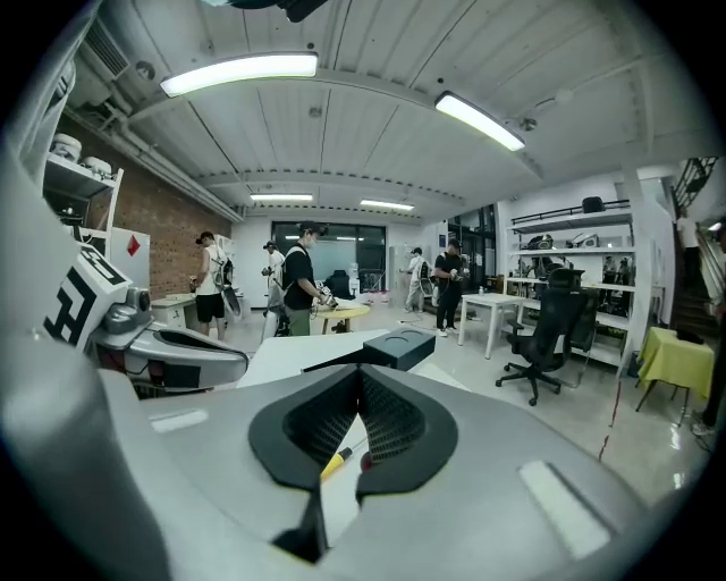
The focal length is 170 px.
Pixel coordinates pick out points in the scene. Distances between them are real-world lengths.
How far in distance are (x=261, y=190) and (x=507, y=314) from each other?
551.0cm

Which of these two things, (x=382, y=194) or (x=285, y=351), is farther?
(x=382, y=194)

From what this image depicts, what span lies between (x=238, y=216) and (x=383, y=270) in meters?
4.337

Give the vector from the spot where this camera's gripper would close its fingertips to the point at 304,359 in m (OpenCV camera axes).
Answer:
(-0.196, 0.216, 0.467)

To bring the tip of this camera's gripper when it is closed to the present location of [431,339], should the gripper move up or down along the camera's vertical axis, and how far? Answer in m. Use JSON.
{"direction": "down", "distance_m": 0.149}

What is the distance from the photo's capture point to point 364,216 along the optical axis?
488.3cm

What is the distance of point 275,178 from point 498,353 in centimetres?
448.1

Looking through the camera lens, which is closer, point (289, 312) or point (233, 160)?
point (289, 312)

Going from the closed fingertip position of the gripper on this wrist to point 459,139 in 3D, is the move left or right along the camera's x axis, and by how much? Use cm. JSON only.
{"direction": "right", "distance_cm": 132.0}

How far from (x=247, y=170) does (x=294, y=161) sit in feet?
3.048

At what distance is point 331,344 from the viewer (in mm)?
711

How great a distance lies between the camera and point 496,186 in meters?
2.679

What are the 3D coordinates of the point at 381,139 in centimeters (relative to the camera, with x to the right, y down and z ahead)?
(27.7, -195.8, 189.8)

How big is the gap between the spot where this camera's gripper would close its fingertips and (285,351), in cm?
63.2

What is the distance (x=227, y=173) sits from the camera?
2330 mm

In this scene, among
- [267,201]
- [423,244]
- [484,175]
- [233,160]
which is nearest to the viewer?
[233,160]

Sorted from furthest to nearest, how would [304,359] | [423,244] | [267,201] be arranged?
[423,244] → [267,201] → [304,359]

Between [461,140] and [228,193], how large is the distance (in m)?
4.569

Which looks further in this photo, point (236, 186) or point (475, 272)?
point (475, 272)

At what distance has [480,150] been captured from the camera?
180.2 centimetres

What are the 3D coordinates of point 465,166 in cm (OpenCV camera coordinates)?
(173.9, -196.8, 226.5)

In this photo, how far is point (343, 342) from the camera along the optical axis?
739 millimetres

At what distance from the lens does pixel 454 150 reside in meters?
1.938

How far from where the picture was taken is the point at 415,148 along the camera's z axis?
202.7 cm

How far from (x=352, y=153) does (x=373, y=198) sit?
1.732 m

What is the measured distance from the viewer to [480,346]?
2.166 meters

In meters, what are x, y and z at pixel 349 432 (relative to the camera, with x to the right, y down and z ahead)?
(-0.022, 0.289, 0.272)
